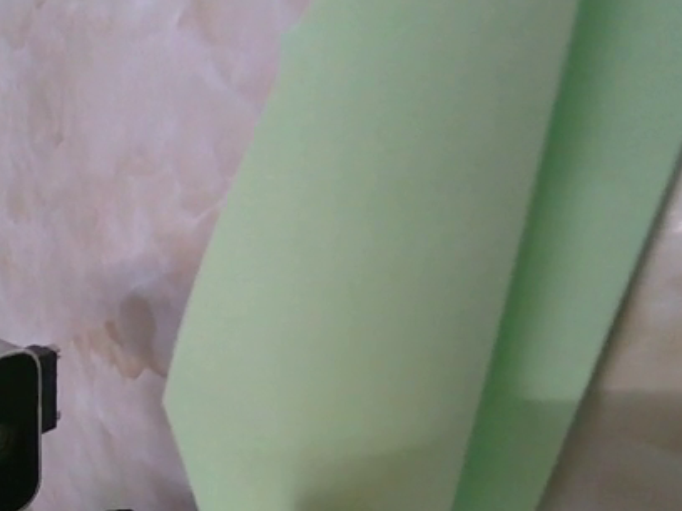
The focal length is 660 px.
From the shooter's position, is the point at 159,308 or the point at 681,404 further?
the point at 159,308

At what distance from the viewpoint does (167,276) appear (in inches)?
7.06

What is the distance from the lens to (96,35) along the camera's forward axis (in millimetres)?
190

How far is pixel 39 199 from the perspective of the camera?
250 millimetres

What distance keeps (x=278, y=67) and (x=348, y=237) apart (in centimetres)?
3.7

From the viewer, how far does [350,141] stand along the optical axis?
13.1cm

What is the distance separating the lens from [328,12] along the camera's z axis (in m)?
0.12

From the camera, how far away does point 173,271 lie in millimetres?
176

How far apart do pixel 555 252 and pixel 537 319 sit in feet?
0.03

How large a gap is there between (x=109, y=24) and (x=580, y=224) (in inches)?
5.74

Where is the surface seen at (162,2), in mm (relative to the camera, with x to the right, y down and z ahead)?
(-43, -61, 159)

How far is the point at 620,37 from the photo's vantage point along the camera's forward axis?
0.08m

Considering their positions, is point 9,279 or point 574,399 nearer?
point 574,399

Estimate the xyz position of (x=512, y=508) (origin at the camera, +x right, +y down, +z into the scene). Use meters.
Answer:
(0.029, 0.043, 0.112)

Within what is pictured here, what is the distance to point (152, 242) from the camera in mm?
183

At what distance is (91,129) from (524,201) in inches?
5.77

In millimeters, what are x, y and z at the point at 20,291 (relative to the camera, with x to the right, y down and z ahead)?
(-148, 16, 291)

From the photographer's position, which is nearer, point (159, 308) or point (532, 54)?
point (532, 54)

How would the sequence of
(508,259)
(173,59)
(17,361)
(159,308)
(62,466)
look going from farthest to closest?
(62,466)
(159,308)
(173,59)
(17,361)
(508,259)

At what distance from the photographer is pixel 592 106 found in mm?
87

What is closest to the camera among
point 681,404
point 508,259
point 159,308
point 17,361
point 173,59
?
point 681,404

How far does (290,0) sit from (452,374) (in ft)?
0.25

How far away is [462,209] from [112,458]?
0.18 meters
